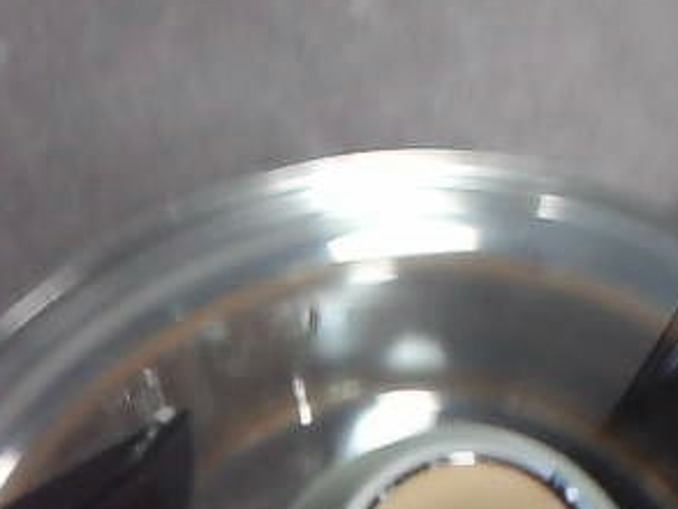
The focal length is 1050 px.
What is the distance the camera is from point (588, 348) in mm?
280

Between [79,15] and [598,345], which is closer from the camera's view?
[598,345]

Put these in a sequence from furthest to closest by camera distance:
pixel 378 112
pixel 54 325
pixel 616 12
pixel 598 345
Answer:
pixel 616 12
pixel 378 112
pixel 598 345
pixel 54 325

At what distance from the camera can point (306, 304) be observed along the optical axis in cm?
27.6

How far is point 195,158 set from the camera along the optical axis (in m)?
0.449

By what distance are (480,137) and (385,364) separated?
19.3 cm

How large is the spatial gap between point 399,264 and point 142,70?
0.775ft

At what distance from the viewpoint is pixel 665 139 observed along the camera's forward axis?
45.6cm

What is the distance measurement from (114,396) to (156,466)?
0.143 meters

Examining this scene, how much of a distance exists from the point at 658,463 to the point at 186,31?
11.89 inches

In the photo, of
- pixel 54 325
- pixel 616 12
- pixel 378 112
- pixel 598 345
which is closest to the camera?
pixel 54 325

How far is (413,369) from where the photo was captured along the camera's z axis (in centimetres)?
29.0

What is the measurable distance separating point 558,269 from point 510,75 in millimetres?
220

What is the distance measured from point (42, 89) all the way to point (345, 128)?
0.127 meters

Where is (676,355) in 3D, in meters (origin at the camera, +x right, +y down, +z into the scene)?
(0.089, 0.027, 0.270)

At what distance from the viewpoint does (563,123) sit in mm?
461

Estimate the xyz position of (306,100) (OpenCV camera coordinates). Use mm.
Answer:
(-14, -68, 467)

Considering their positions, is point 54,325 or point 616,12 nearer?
point 54,325

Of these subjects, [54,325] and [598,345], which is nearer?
[54,325]

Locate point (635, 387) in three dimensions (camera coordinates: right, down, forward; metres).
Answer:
(0.080, 0.037, 0.279)

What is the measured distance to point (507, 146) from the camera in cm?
45.4

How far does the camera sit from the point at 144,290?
0.260m

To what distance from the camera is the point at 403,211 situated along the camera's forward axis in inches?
10.85
